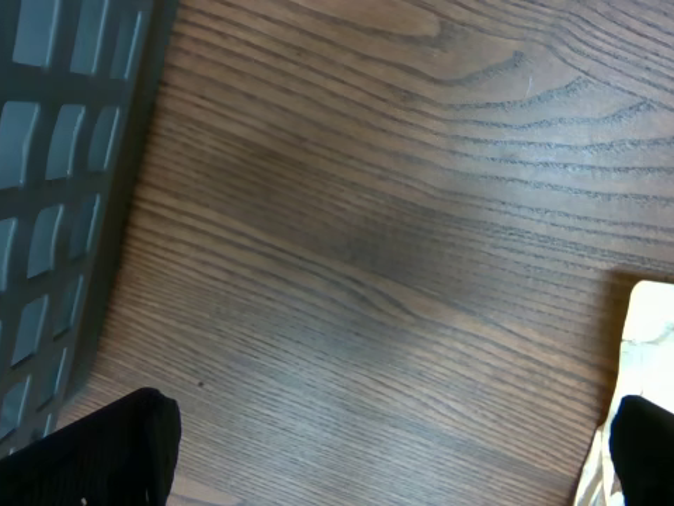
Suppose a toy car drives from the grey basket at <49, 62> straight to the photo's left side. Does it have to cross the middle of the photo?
no
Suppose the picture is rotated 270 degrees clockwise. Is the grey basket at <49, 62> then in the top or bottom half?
bottom
